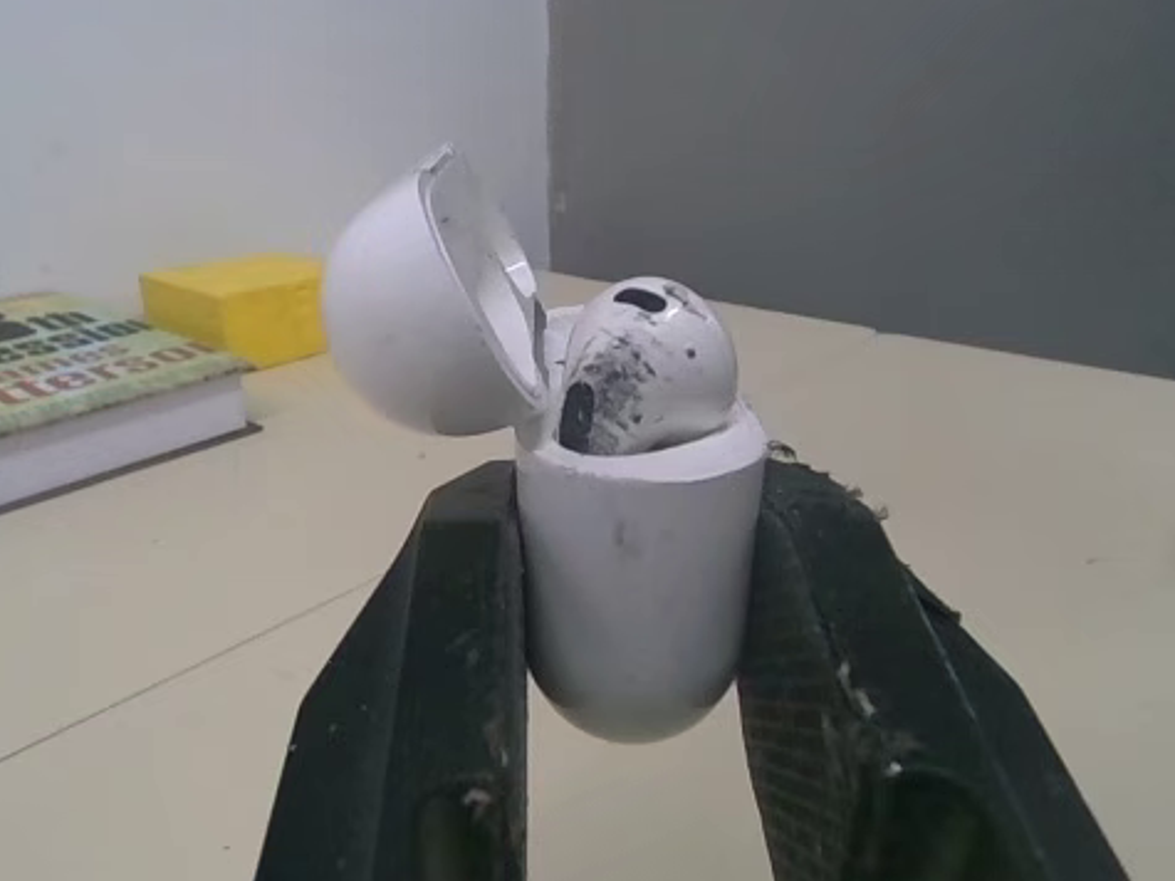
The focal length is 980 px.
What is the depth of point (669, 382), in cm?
7.3
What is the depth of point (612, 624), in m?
0.076
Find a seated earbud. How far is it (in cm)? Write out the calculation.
Position in the image: (651, 355)
Edges: (565, 366), (735, 366)
Span in pixels = 735 - 565 = 170 px
Actual span ~ 1.3 cm
Depth = focal length * actual span / span in pixels = 980 * 1.3 / 170 = 7.5 cm
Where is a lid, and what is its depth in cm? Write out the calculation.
Position in the image: (431, 293)
Edges: (364, 207), (507, 425)
Span in pixels = sqrt((507 - 364)**2 + (425 - 207)**2) = 261 px
Actual span ~ 2.0 cm
Depth = focal length * actual span / span in pixels = 980 * 2.0 / 261 = 7.5 cm
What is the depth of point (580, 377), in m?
0.074
